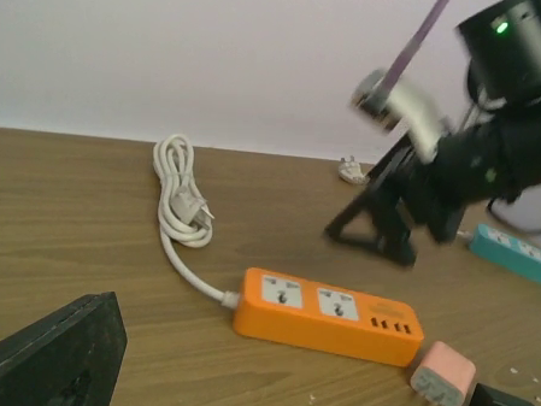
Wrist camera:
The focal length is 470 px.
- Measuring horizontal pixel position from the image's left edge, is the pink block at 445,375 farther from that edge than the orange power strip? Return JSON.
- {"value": "yes"}
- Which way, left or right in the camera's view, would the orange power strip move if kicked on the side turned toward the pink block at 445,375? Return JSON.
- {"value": "left"}
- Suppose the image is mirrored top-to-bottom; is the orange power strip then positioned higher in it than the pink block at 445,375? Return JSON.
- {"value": "no"}
